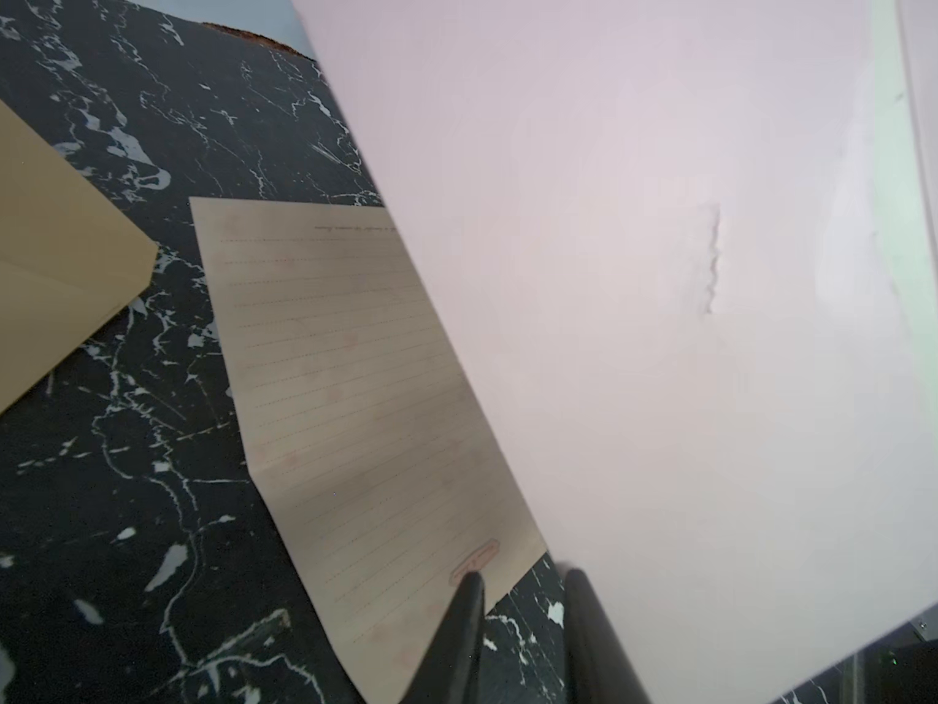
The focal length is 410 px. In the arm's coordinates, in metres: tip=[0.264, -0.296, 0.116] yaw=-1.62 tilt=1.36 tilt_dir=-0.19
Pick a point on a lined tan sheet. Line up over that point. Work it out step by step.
Lined tan sheet: at (378, 469)
Going straight down, the gripper lands at: (528, 591)
Error right in the picture ~ -0.024 m
Error up in the picture ~ 0.082 m
Picture right, in the arm's axes = (cos(yaw), sin(yaw)) = (cos(-1.62), sin(-1.62)) = (-0.049, -0.999)
Picture up, in the arm's axes = (-sin(yaw), cos(yaw)) = (0.999, -0.049)
Move = error right * picture right + error up * picture up = -0.024 * (-0.049, -0.999) + 0.082 * (0.999, -0.049) = (0.083, 0.020) m
Target = tip + move = (0.264, -0.296) + (0.083, 0.020) = (0.347, -0.276) m
Length of the move = sqrt(0.083**2 + 0.020**2) = 0.085 m
Lined up before the move (within 0.02 m)? 0.085 >= 0.02, so no
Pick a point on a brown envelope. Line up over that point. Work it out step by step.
Brown envelope: at (51, 256)
Going straight down, the gripper lands at: (528, 591)
Error right in the picture ~ -0.179 m
Error up in the picture ~ 0.119 m
Picture right, in the arm's axes = (cos(yaw), sin(yaw)) = (cos(-1.62), sin(-1.62)) = (-0.049, -0.999)
Picture up, in the arm's axes = (-sin(yaw), cos(yaw)) = (0.999, -0.049)
Move = error right * picture right + error up * picture up = -0.179 * (-0.049, -0.999) + 0.119 * (0.999, -0.049) = (0.128, 0.173) m
Target = tip + move = (0.264, -0.296) + (0.128, 0.173) = (0.392, -0.123) m
Length of the move = sqrt(0.128**2 + 0.173**2) = 0.215 m
Lined up before the move (within 0.02 m)? 0.215 >= 0.02, so no
